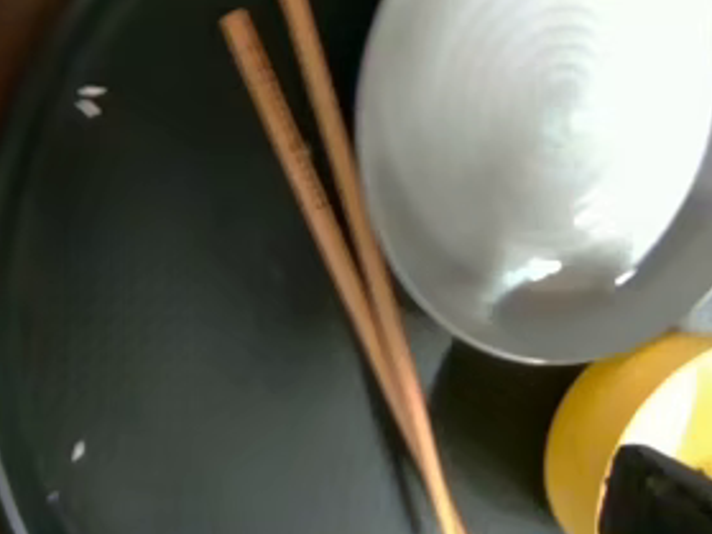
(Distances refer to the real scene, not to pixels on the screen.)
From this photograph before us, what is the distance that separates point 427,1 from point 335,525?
196mm

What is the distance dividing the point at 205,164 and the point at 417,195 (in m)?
0.08

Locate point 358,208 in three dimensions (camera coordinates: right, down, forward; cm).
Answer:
(0.0, -2.1, 29.0)

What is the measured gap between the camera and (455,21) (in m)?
0.30

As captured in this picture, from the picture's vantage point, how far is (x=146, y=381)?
27.9 cm

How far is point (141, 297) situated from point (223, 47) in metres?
0.09

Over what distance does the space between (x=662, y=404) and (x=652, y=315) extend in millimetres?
50

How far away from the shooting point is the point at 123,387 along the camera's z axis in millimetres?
276

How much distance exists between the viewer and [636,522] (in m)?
0.10

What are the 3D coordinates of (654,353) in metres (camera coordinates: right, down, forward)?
(0.110, 0.032, 0.340)

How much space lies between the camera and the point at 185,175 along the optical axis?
0.27 metres

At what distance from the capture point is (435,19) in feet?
0.96

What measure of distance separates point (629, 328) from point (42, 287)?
0.747 ft

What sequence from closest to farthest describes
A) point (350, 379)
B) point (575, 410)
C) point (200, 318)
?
point (200, 318)
point (350, 379)
point (575, 410)

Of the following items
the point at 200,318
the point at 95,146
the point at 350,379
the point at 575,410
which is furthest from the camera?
the point at 575,410

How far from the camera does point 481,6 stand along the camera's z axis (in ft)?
0.99

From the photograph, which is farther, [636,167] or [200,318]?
[636,167]

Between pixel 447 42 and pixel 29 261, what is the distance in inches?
6.45

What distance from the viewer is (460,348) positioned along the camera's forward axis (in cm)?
33.4

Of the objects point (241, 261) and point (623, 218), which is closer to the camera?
point (241, 261)

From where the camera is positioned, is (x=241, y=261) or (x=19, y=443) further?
(x=241, y=261)

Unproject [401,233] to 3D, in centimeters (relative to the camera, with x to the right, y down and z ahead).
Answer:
(1.5, -1.2, 30.8)

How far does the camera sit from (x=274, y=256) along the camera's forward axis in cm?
29.0
